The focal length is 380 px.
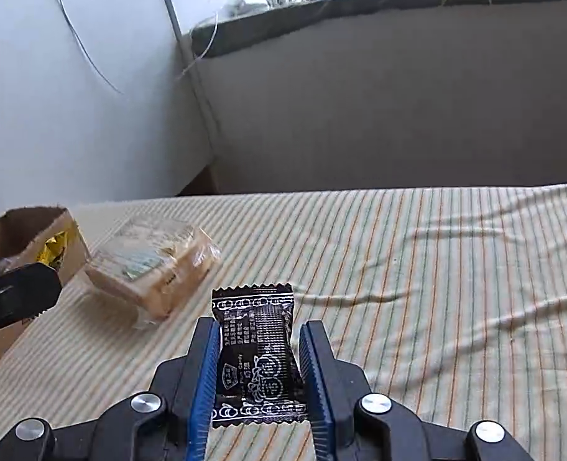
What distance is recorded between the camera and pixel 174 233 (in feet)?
1.010

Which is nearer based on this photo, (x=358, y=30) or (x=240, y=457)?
(x=240, y=457)

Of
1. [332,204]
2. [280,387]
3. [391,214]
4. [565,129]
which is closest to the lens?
[280,387]

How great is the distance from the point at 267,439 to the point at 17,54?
1.890ft

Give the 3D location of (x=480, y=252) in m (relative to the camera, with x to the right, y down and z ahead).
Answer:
(0.151, 0.017, 0.266)

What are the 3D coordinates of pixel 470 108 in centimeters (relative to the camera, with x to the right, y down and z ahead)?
(35.9, -22.9, 64.0)

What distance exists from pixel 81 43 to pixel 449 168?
0.728 m

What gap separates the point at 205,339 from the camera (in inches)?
4.11

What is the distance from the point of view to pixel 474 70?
599 mm

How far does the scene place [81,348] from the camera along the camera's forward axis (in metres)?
0.266

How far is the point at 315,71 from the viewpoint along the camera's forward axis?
0.709m

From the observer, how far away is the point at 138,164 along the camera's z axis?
684 mm

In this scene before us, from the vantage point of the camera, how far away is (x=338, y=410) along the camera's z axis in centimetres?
7.6

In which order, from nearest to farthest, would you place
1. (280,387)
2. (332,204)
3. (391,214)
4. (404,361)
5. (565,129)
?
(280,387) < (404,361) < (391,214) < (332,204) < (565,129)

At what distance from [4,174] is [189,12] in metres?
0.587

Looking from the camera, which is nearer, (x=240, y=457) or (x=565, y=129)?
(x=240, y=457)

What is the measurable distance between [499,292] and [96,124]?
2.044 feet

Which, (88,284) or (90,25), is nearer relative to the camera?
(88,284)

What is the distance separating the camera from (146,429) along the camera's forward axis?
6.9 centimetres

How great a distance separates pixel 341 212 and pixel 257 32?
52.9cm

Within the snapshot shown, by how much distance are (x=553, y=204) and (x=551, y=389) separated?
0.193 m

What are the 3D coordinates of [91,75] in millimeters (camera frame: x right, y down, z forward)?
(-324, -267, 556)

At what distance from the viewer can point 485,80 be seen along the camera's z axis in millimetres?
601
